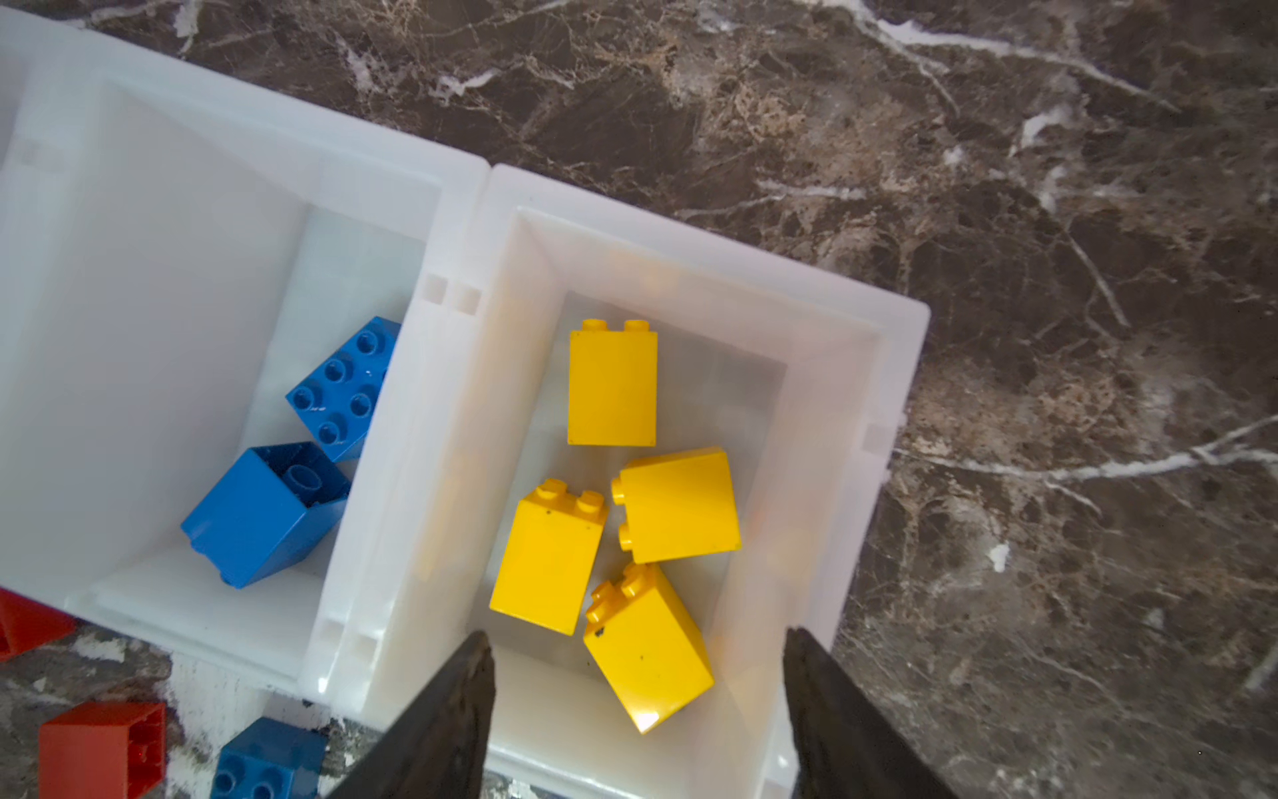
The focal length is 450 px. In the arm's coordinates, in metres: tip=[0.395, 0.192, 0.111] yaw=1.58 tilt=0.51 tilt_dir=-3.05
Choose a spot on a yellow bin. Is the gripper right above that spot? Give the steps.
Yellow bin: pixel (697, 250)
Spot straight below the gripper: (639, 561)
Error right in the image ~ 0.017 m
Error up in the image ~ 0.087 m
Image right, in the arm's axes = (cos(yaw), sin(yaw)) = (cos(1.58), sin(1.58)) = (-0.009, 1.000)
Image up, in the arm's axes = (-sin(yaw), cos(yaw)) = (-1.000, -0.009)
Move = error right * image right + error up * image up = 0.017 * (-0.009, 1.000) + 0.087 * (-1.000, -0.009) = (-0.087, 0.016) m
Target = tip + move = (0.395, 0.192) + (-0.087, 0.016) = (0.308, 0.208) m
Distance to move = sqrt((-0.087)**2 + 0.016**2) = 0.088 m
Lined up (within 0.02 m)? 0.088 >= 0.02, so no
